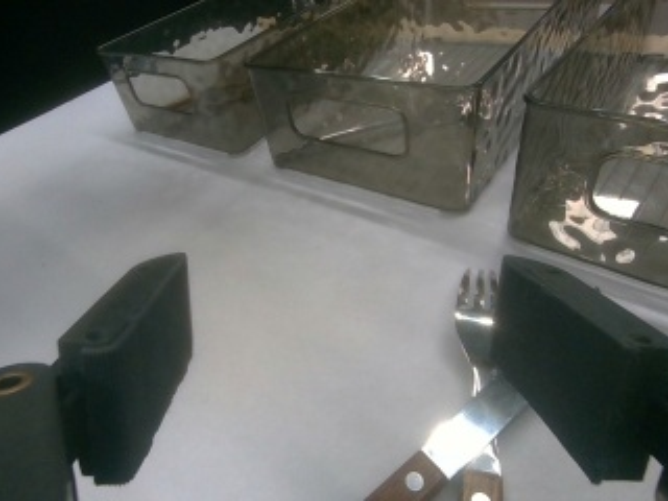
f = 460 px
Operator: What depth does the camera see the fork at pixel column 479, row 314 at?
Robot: 19.5 centimeters
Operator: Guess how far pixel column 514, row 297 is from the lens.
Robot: 9.6 centimeters
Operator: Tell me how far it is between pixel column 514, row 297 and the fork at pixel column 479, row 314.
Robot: 10.3 centimeters
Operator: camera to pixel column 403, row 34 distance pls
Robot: 46.0 centimeters
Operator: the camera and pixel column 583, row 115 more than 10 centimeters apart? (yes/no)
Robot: Yes
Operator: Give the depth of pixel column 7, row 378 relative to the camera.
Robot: 6.1 centimeters
